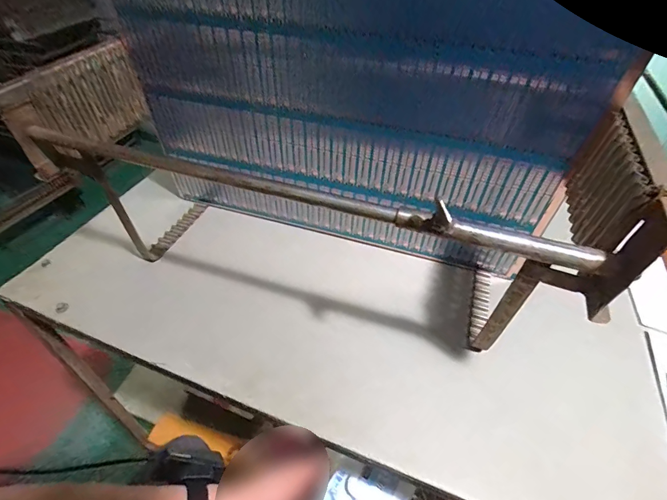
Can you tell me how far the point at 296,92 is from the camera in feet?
1.232

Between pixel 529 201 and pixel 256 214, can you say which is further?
pixel 256 214

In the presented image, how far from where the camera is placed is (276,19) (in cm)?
33.1

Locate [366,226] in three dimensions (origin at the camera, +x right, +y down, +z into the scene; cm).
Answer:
(4.4, -3.1, 47.5)

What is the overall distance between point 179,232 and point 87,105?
0.613ft

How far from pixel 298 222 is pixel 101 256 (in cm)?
26.2

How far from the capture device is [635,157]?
0.250m

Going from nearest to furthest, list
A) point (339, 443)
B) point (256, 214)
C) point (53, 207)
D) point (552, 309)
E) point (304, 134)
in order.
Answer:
point (339, 443) < point (304, 134) < point (552, 309) < point (256, 214) < point (53, 207)

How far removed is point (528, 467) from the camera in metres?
0.321

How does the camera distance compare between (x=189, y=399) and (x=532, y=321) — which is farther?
(x=189, y=399)

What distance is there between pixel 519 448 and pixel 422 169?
0.285 m

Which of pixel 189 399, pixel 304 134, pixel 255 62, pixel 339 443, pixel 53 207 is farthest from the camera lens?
pixel 53 207

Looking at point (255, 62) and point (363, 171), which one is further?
point (363, 171)

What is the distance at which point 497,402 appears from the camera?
364mm

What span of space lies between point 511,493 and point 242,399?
25.0cm

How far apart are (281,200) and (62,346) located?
0.417 metres

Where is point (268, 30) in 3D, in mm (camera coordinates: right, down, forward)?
(-61, -209, 339)

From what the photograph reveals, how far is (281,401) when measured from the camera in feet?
1.154

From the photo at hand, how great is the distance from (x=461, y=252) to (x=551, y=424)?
0.200 meters

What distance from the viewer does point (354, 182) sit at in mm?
426

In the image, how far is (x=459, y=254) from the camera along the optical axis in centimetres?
45.3

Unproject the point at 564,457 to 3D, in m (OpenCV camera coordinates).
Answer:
(0.209, 0.187, 0.327)

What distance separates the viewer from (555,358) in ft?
1.342
